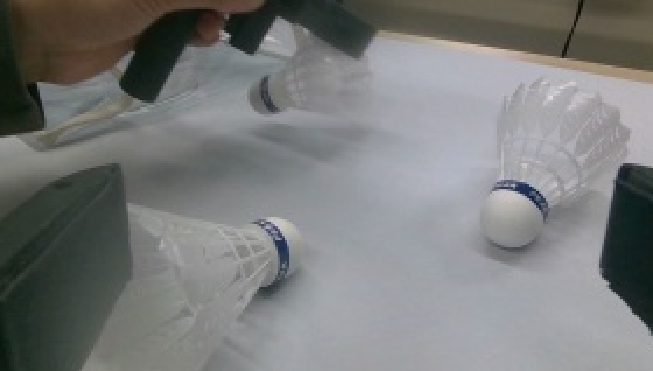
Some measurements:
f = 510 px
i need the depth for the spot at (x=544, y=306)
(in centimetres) 19.4 centimetres
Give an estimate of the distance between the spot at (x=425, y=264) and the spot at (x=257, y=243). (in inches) 2.9 inches
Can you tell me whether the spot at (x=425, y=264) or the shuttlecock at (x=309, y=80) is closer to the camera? the spot at (x=425, y=264)
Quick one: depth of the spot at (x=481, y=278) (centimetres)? 20.9 centimetres
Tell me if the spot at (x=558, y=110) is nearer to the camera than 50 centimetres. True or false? true
